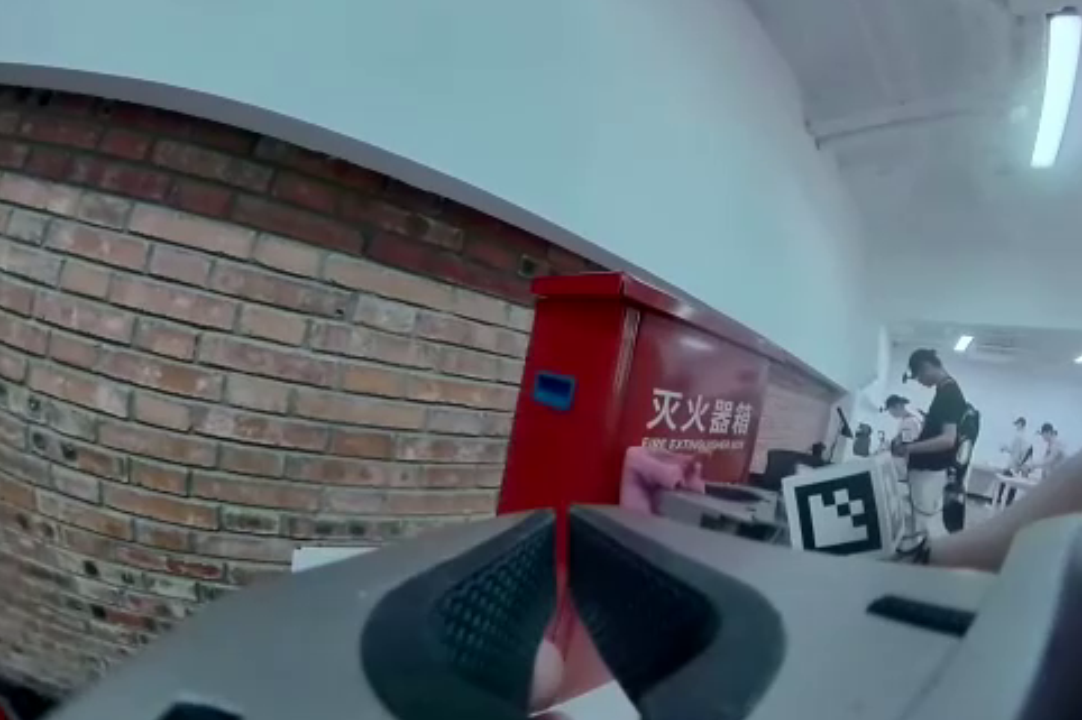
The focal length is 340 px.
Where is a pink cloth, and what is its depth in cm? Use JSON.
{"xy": [647, 472], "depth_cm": 29.5}
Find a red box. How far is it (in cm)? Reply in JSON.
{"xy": [629, 364], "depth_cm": 32.5}
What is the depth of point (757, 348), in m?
0.442
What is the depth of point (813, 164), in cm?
160.4
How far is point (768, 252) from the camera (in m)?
1.185
